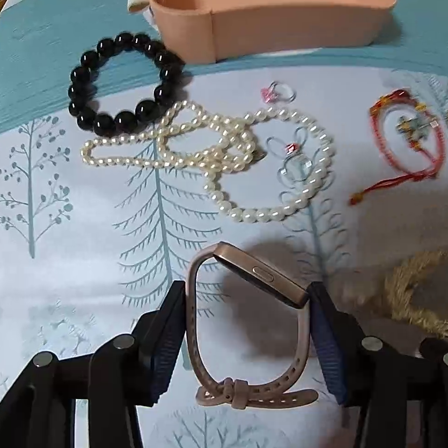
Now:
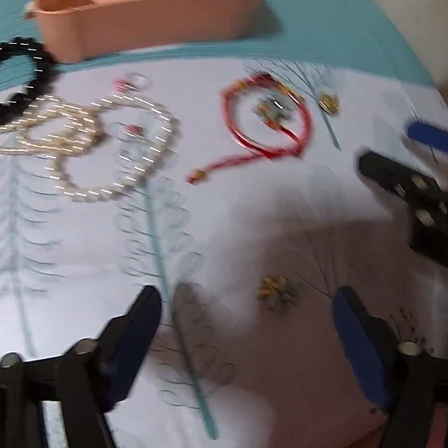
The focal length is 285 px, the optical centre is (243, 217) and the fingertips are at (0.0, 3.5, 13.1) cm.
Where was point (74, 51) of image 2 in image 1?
[207, 53]
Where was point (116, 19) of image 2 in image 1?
[252, 21]
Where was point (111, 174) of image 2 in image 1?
[277, 194]
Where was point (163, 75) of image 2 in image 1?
[304, 85]
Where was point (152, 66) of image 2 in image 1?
[288, 73]
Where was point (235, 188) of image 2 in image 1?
[388, 209]
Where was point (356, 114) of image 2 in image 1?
out of view
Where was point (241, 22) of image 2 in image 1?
[373, 30]
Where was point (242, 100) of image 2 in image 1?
[386, 118]
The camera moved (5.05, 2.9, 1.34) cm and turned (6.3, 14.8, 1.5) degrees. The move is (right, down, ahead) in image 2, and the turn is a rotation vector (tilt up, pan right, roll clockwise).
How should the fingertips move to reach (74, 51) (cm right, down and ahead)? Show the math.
In image 1: (207, 53)
Lens distortion: too large to triangulate
Estimated depth ~ 15.0 cm
Right of the camera ~ -12.0 cm
Down from the camera ~ -11.8 cm
Offset = (right, down, depth) - fingertips = (-12.0, -11.8, 15.0) - (0.0, 3.5, 13.1) = (-12.0, -15.3, 1.9) cm
Between the fingers? no
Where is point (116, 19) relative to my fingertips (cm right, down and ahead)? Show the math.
In image 1: (252, 21)
Lens distortion: too large to triangulate
Estimated depth ~ 14.0 cm
Right of the camera ~ -8.4 cm
Down from the camera ~ -13.1 cm
Offset = (right, down, depth) - fingertips = (-8.4, -13.1, 14.0) - (0.0, 3.5, 13.1) = (-8.4, -16.6, 0.9) cm
Between the fingers? no
